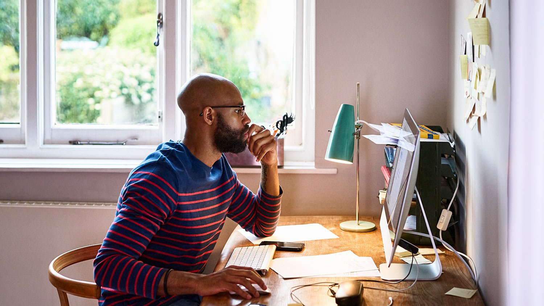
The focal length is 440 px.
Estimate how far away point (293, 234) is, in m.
1.702
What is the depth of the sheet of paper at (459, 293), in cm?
111.7
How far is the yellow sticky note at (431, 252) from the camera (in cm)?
144.4
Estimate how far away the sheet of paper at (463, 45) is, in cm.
154.7
